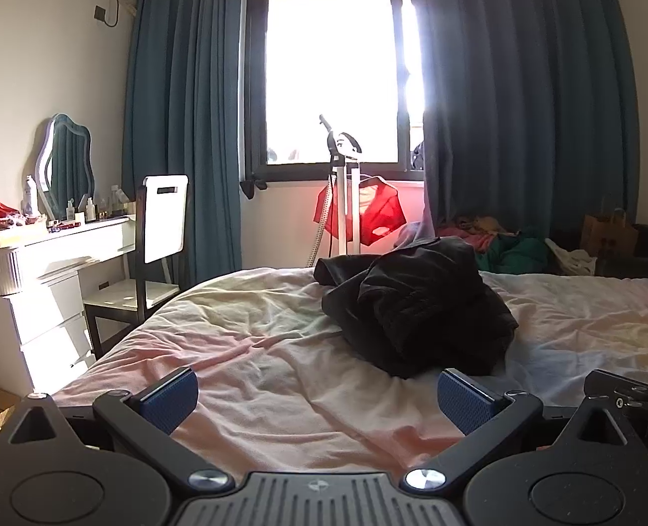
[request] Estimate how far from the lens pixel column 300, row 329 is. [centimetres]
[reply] 61.4 centimetres
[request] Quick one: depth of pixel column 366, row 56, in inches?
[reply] 74.3 inches
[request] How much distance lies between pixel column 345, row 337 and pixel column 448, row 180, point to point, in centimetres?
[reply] 129.8 centimetres
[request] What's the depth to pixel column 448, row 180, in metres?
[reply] 1.619 metres
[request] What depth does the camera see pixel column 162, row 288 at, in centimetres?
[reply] 163.4 centimetres
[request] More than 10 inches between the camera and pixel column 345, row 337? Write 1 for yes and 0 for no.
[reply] 1
